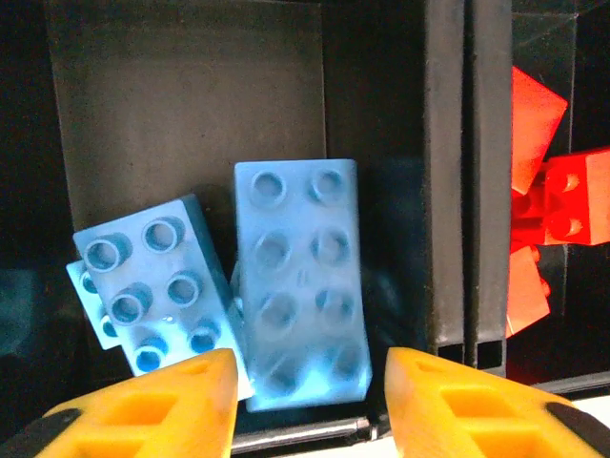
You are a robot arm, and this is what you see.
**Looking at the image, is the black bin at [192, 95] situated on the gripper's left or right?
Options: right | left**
left

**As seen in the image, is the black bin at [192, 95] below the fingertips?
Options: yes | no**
no

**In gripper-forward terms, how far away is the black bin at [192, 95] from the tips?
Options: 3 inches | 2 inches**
3 inches

